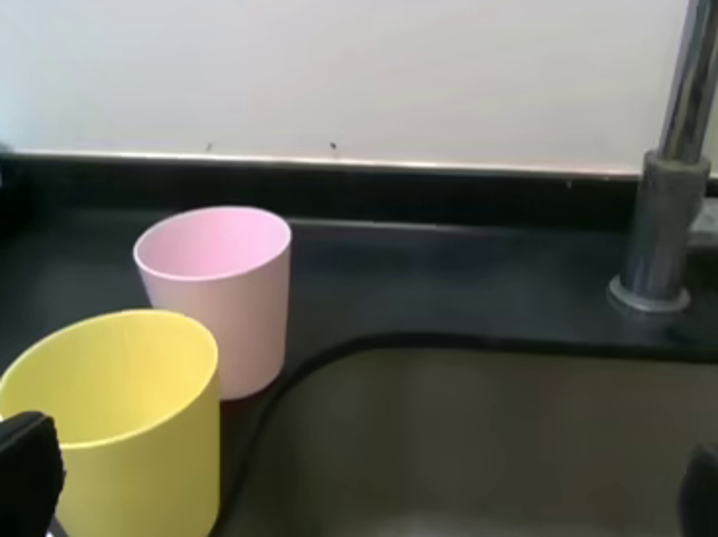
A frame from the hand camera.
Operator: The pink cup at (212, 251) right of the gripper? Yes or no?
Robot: No
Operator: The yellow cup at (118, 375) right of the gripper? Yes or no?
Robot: No
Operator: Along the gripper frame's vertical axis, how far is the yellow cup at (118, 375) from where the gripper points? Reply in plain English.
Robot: The TCP, moving up or down in gripper coordinates to center on the yellow cup at (118, 375), needs to go 10.2 cm down.
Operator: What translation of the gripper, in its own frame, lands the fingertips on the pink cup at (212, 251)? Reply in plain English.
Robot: The hand-frame displacement from the fingertips to the pink cup at (212, 251) is 9.1 cm left, 9.8 cm down and 23.6 cm forward.
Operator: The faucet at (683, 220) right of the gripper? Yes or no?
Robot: Yes
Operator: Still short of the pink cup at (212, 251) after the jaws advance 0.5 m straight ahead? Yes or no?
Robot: No
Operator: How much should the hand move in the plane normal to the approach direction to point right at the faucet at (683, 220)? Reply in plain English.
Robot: Aligning the claw with the faucet at (683, 220) in the gripper's own frame takes 17.8 cm right and 9.2 cm down.
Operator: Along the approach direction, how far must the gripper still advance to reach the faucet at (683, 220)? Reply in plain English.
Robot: Ignoring sideways offset, the faucet at (683, 220) is ahead of the fingertips along the tool axis by 26.8 cm.
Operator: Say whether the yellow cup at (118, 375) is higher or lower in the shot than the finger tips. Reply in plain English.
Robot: The yellow cup at (118, 375) is higher in the shot.
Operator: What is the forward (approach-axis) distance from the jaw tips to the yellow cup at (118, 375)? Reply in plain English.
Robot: Only counting the approach direction, the yellow cup at (118, 375) is forward of the fingertip plane by 13.8 cm.
